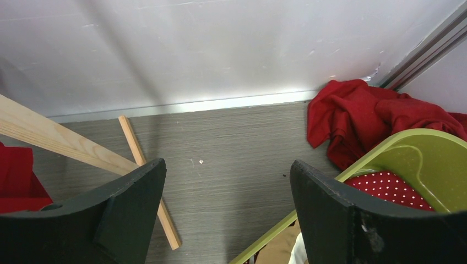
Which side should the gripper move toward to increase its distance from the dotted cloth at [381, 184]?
left
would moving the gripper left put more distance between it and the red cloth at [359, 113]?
yes
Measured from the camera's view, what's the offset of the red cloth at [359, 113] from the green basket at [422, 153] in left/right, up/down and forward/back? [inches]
1.7 to the left, 2.5 up, 3.4 forward
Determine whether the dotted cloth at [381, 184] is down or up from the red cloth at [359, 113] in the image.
down
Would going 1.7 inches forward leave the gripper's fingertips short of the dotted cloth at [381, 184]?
yes
